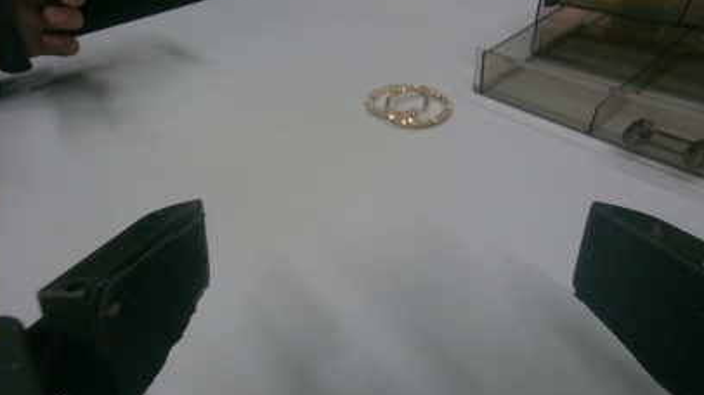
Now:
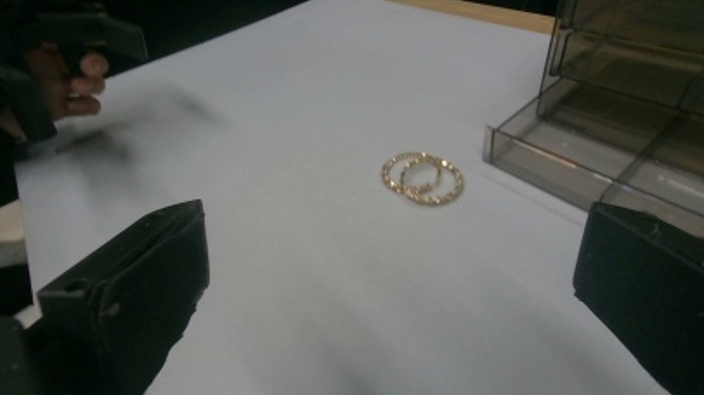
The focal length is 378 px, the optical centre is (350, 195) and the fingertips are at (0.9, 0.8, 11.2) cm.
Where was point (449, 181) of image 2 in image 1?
[436, 107]
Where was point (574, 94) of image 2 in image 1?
[570, 32]
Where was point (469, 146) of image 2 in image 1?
[457, 79]
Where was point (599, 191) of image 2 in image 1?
[595, 103]
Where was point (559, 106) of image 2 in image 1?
[554, 44]
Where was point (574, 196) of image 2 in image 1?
[568, 119]
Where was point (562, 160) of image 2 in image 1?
[556, 72]
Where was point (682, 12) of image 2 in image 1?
out of view
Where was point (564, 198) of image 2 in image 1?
[557, 121]
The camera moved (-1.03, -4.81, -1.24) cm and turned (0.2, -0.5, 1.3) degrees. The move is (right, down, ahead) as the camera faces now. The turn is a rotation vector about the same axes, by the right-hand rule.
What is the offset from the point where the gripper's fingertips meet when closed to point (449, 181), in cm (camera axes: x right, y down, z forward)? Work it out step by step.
Match in image 1: (436, 107)
Lens distortion: small
Without the rotation = (436, 107) rotated by (-0.2, 0.5, -1.3) degrees = (437, 106)
Parallax in y = 106 - 181 = -75 px
Pixels from centre = 106 - 195 = -89 px
Depth = (focal length * move down - pixels from centre * move ahead) / parallax = (378 * (-4.81) - (-89) * (-1.24)) / (-75) = (-1818.18 - 110.36) / (-75) = -1928.54 / (-75) = 25.7 cm
Right of the camera = (x - centre x) * depth / focal length = (449 - 350) * 25.7 / 378 = 6.7 cm
Down from the camera = (y - centre y) * depth / focal length = (181 - 195) * 25.7 / 378 = -1.0 cm
Offset = (right, down, depth) - fingertips = (6.7, -1.0, 25.7) - (0.9, 0.8, 11.2) = (5.8, -1.8, 14.5) cm
Between the fingers? no
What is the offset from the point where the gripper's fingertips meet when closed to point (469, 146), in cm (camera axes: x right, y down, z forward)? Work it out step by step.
Match in image 1: (457, 79)
Lens distortion: small
Without the rotation = (457, 79) rotated by (-0.2, 0.5, -1.3) degrees = (458, 78)
Parallax in y = 78 - 146 = -68 px
Pixels from centre = 78 - 195 = -117 px
Depth = (focal length * move down - pixels from centre * move ahead) / parallax = (378 * (-4.81) - (-117) * (-1.24)) / (-68) = (-1818.18 - 145.08) / (-68) = -1963.26 / (-68) = 28.9 cm
Right of the camera = (x - centre x) * depth / focal length = (469 - 350) * 28.9 / 378 = 9.1 cm
Down from the camera = (y - centre y) * depth / focal length = (146 - 195) * 28.9 / 378 = -3.7 cm
Offset = (right, down, depth) - fingertips = (9.1, -3.7, 28.9) - (0.9, 0.8, 11.2) = (8.2, -4.5, 17.7) cm
Between the fingers? no
